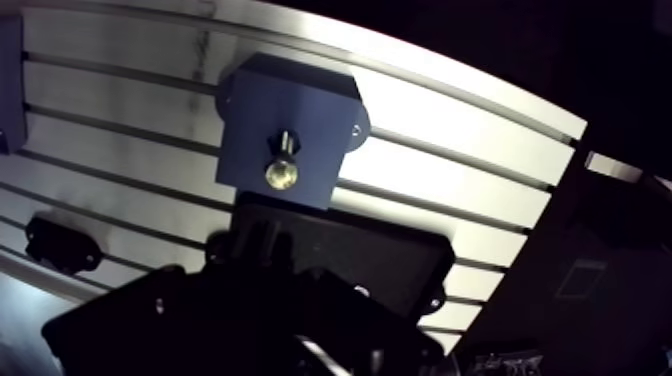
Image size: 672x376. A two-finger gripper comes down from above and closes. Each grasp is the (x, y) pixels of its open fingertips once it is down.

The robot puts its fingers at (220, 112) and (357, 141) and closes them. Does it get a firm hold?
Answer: Yes

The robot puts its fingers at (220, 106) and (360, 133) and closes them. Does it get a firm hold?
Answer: Yes

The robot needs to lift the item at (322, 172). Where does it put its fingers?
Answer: [[217, 118], [355, 153]]

